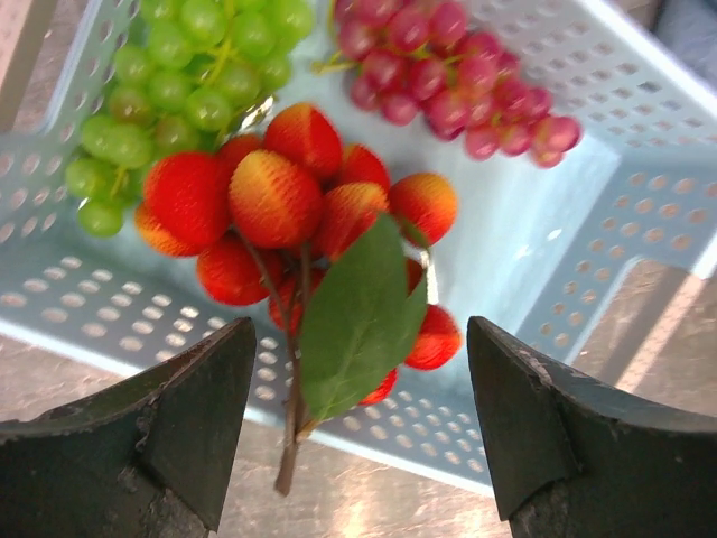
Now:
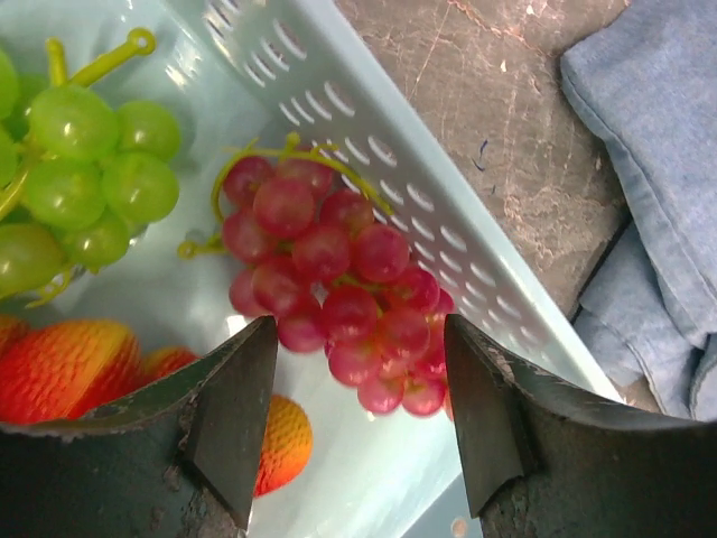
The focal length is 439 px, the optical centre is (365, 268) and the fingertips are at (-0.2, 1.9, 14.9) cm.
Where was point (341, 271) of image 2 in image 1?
[421, 41]
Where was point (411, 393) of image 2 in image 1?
[504, 135]
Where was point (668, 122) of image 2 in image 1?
out of view
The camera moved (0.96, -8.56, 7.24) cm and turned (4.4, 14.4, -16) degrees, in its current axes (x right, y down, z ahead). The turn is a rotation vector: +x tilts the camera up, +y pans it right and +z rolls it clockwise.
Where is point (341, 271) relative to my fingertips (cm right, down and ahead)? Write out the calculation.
In image 1: (421, 41)
Lens distortion: small
With the camera's turn undone = (421, 41) rotated by (-4.4, -14.4, 16) degrees = (365, 93)
Disparity in y = 93 - 271 = -178 px
Pixels from centre = 93 - 268 = -175 px
Depth = (focal length · move down - pixels from centre · move ahead) / disparity = (439 · (-8.56) - (-175) · 7.24) / (-178) = (-3757.84 - (-1267)) / (-178) = -2490.84 / (-178) = 14.0 cm
Right of the camera = (x - centre x) · depth / focal length = (341 - 365) · 14.0 / 439 = -0.8 cm
Down from the camera = (y - centre y) · depth / focal length = (271 - 268) · 14.0 / 439 = 0.1 cm
From the fingertips = (right, down, depth) - fingertips = (-0.8, 0.1, 14.0) - (-0.2, 1.9, 14.9) = (-0.6, -1.8, -0.9) cm
Is that point where the fingertips would close? no
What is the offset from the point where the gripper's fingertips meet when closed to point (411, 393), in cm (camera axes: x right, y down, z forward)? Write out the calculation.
In image 1: (504, 135)
Lens distortion: small
With the camera's turn undone = (504, 135) rotated by (-4.4, -14.4, 16) degrees = (413, 202)
Disparity in y = 202 - 393 = -191 px
Pixels from centre = 202 - 268 = -66 px
Depth = (focal length · move down - pixels from centre · move ahead) / disparity = (439 · (-8.56) - (-66) · 7.24) / (-191) = (-3757.84 - (-477.84)) / (-191) = -3280 / (-191) = 17.2 cm
Right of the camera = (x - centre x) · depth / focal length = (411 - 365) · 17.2 / 439 = 1.8 cm
Down from the camera = (y - centre y) · depth / focal length = (393 - 268) · 17.2 / 439 = 4.9 cm
From the fingertips = (right, down, depth) - fingertips = (1.8, 4.9, 17.2) - (-0.2, 1.9, 14.9) = (2.0, 3.0, 2.3) cm
Is that point where the fingertips would close? no
